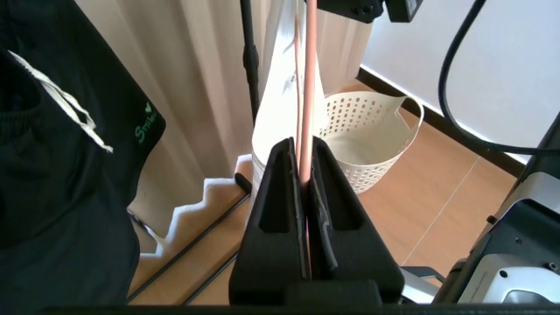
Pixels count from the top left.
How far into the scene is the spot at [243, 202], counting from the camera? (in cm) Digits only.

133.9

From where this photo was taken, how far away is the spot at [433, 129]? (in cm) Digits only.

161.9

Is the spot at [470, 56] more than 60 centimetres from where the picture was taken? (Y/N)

Y

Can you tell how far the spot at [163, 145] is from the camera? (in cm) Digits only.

87.5

